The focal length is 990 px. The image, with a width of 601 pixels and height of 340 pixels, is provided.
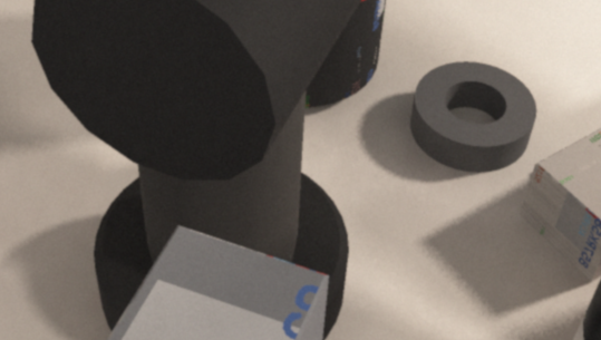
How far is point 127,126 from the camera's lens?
318 millimetres

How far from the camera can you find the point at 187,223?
1.202 feet

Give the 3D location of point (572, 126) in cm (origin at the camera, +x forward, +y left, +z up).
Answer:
(52.3, -14.5, 2.3)

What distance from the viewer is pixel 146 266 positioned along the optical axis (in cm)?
40.7

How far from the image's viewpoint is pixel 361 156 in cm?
50.2

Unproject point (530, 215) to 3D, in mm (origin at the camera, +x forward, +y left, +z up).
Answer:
(472, -110, -22)

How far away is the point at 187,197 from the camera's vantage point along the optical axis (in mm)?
355

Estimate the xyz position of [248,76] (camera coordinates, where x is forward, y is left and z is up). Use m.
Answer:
(0.280, 0.015, 0.026)

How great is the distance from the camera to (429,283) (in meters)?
0.450

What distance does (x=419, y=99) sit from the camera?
1.654 feet

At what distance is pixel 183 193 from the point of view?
1.163ft

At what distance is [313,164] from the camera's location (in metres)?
0.497
